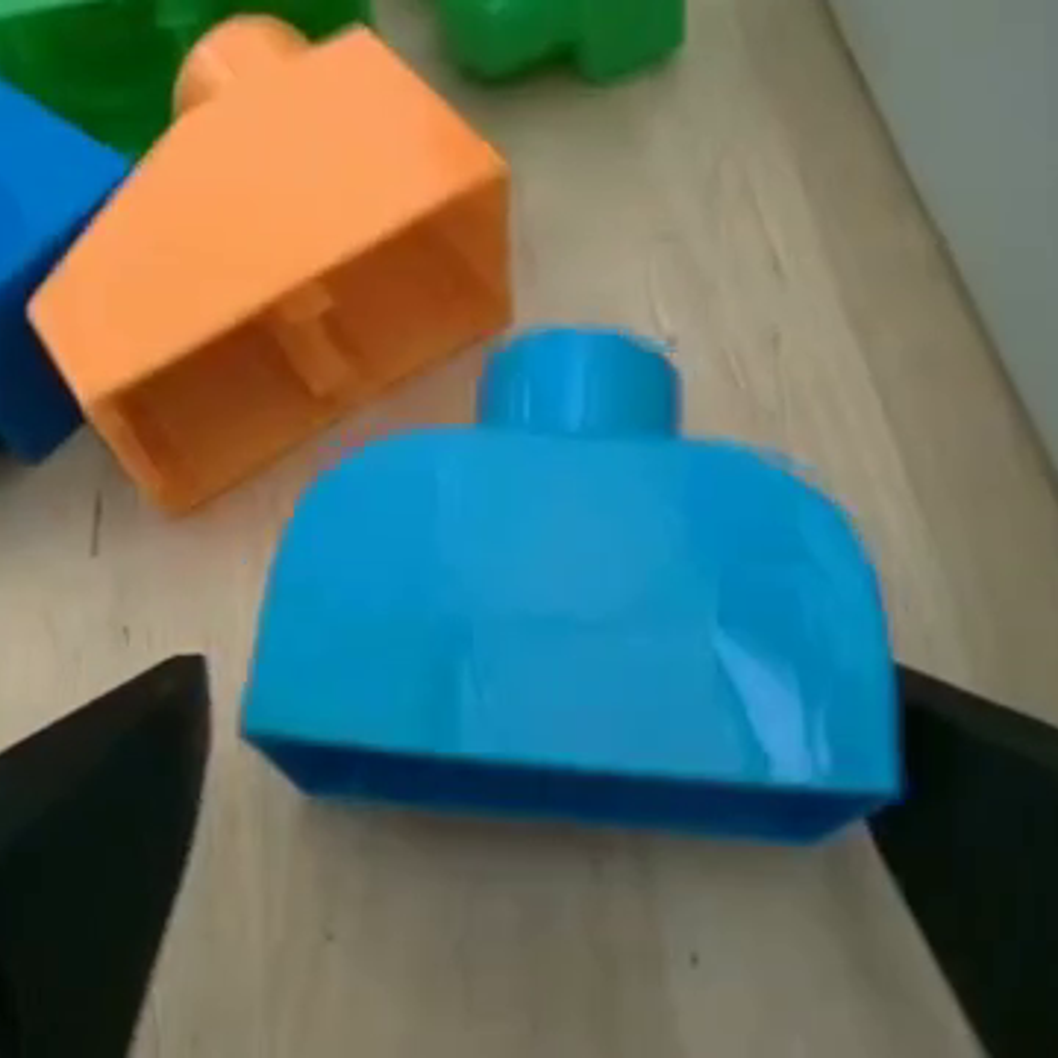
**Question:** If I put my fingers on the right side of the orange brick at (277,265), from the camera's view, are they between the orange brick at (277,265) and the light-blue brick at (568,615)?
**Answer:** yes

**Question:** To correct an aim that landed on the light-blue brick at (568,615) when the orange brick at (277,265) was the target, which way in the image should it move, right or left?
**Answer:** left

